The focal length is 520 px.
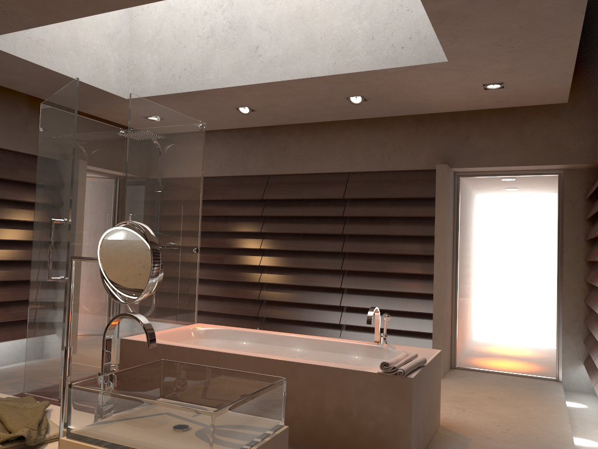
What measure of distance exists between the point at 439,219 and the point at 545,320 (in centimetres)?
141

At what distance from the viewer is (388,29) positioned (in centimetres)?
383

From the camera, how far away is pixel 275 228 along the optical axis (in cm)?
583

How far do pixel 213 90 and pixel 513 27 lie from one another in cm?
246

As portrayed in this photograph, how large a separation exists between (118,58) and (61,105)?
54.7 inches

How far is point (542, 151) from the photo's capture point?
478 cm

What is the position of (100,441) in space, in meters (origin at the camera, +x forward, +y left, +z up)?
(1.17, 0.45, -0.49)

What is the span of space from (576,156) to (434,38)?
195 cm

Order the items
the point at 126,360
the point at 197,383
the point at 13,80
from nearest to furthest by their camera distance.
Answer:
the point at 197,383
the point at 126,360
the point at 13,80

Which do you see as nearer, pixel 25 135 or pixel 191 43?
pixel 191 43

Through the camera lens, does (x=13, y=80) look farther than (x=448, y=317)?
No

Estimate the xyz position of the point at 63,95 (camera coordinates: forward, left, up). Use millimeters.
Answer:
(3529, 1602, 882)

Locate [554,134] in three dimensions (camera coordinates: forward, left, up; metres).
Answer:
(4.75, -2.34, 0.83)

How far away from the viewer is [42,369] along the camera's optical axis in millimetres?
3529

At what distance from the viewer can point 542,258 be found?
4985 millimetres

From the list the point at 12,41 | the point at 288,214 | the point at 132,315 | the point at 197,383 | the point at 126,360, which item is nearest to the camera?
the point at 132,315

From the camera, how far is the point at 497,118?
16.3 ft

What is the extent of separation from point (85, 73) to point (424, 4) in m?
2.97

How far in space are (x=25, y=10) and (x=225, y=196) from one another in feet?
10.8

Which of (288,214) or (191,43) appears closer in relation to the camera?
(191,43)

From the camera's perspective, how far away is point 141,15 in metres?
4.85

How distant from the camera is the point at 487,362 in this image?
5.13 m

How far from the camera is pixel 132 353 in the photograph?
137 inches
